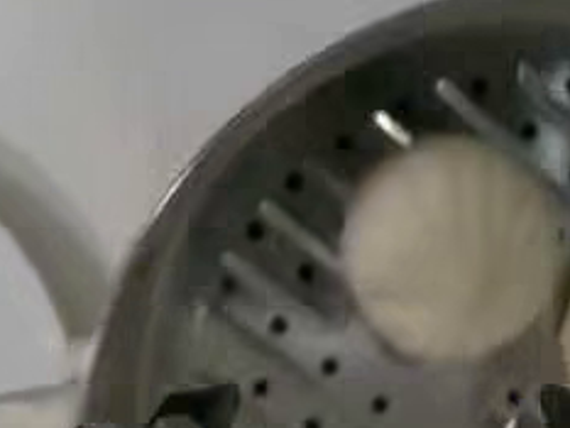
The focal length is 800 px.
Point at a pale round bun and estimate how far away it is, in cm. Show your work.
Position in the image: (451, 250)
Opposite edges: (373, 326), (527, 172)
Apparent size = sqrt((527 - 373)^2 + (326 - 172)^2) = 218 px
True size ≈ 7.3 cm
Distance from the camera = focal length * true size / apparent size = 800 * 7.3 / 218 = 26.8 cm
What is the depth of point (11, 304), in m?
0.420
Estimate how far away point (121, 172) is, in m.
0.431
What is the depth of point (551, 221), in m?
0.271
